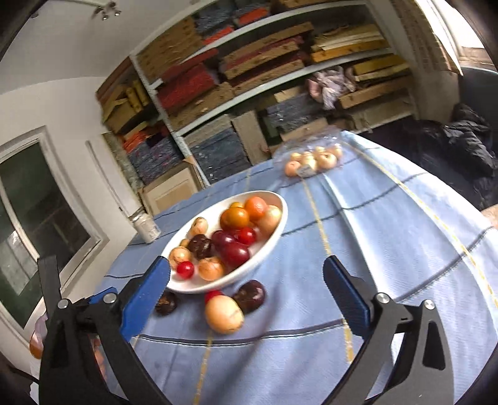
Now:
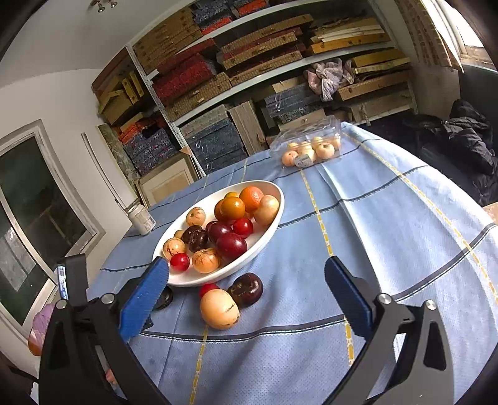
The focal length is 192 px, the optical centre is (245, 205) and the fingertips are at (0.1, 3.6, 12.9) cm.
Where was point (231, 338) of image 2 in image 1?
[235, 342]
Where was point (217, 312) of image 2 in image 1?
[221, 317]
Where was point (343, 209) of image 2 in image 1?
[343, 218]
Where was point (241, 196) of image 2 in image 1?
[245, 206]
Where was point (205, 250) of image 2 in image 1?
[210, 258]
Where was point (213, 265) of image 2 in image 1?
[218, 272]
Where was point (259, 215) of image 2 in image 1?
[262, 224]
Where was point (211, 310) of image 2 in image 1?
[216, 315]
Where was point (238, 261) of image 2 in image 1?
[242, 269]
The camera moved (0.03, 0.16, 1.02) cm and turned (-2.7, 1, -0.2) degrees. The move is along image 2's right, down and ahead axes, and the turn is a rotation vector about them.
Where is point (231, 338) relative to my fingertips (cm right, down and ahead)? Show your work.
Match in image 1: (235, 342)
Lens distortion: too large to triangulate
Estimated depth ≈ 17.0 cm
Right of the camera ≈ -1.6 cm
Down from the camera ≈ 14.4 cm
Offset = (right, down, depth) − fingertips = (-1.6, 14.4, 17.0) − (0.1, 3.6, 12.9) = (-1.7, 10.8, 4.1) cm
Is that point where the fingertips would close? no
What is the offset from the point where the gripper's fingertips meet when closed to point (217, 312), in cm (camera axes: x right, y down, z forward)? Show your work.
Match in image 1: (221, 317)
Lens distortion: too large to triangulate
Estimated depth ≈ 16.9 cm
Right of the camera ≈ -2.9 cm
Down from the camera ≈ 10.7 cm
Offset = (right, down, depth) − fingertips = (-2.9, 10.7, 16.9) − (0.1, 3.6, 12.9) = (-3.0, 7.1, 4.0) cm
Is that point where the fingertips would close? no
